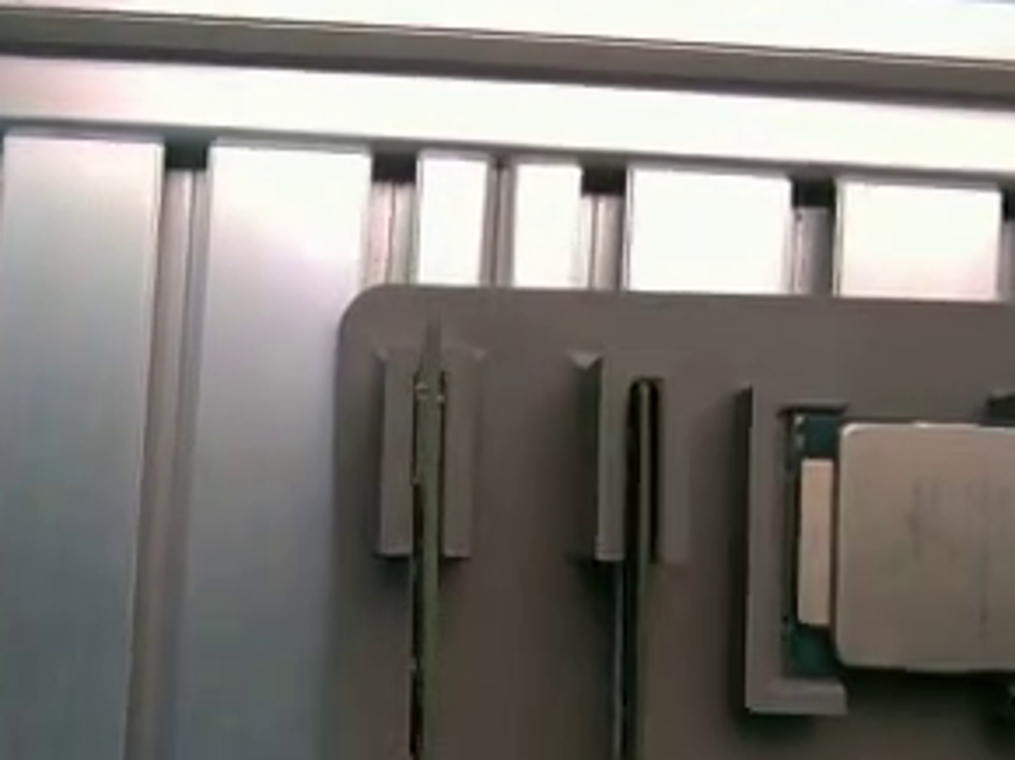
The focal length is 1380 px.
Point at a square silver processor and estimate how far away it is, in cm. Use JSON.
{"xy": [939, 502], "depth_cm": 23.7}
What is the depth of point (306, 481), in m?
0.26
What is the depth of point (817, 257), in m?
0.26
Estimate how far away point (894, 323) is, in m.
0.25
